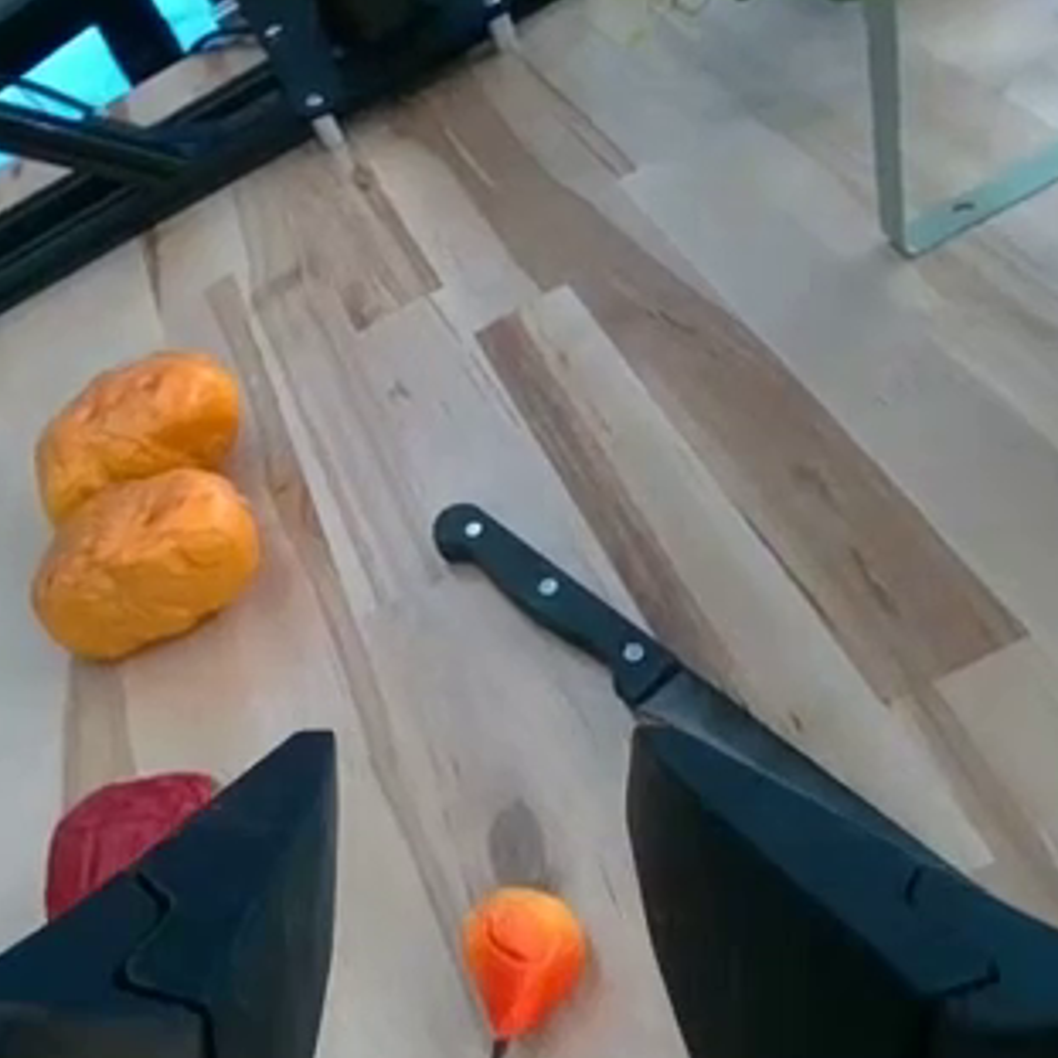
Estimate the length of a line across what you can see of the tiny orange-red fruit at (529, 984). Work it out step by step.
True size ≈ 2.7 cm
Edges: (473, 989), (579, 981)
Size in pixels = √((579 − 473)² + (989 − 981)²) = 106 px
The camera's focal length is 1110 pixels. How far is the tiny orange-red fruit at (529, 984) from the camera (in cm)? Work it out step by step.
Depth = focal length × true size ÷ size in pixels = 1110 × 2.7 ÷ 106 = 28.3 cm
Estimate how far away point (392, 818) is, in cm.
34.2
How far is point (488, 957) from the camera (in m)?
0.282
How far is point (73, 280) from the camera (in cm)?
62.5
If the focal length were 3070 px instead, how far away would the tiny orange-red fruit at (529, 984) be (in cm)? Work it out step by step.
Depth = focal length × true size ÷ size in pixels = 3070 × 2.7 ÷ 106 = 78.2 cm
